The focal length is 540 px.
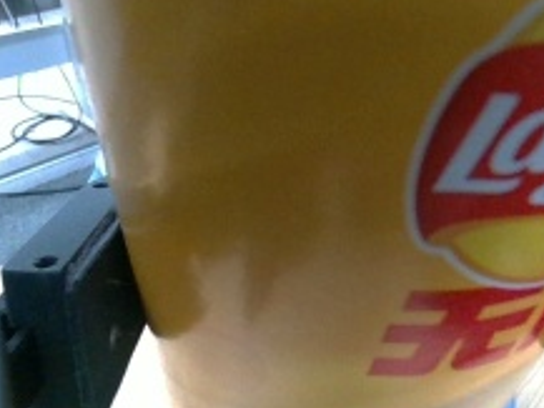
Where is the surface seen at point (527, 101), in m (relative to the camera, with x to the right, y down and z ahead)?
(0.021, -0.009, 0.044)

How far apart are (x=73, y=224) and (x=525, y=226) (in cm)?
6.4

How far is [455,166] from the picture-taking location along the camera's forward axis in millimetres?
47

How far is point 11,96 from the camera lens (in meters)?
2.279

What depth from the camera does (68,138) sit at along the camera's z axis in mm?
2005

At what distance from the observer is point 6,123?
6.877ft

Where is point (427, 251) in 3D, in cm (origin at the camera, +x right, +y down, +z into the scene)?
(1.6, 0.5, 5.3)

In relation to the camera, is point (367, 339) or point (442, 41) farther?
point (367, 339)

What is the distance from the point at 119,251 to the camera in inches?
3.33

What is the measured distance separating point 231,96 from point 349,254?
2.0 cm

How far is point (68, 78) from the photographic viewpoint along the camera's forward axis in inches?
88.18

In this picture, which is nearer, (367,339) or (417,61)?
(417,61)

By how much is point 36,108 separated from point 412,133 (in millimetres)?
2364

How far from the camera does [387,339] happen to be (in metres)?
0.062

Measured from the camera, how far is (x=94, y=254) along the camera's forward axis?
7.8cm

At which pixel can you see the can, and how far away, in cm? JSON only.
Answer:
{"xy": [337, 201], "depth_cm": 5.0}
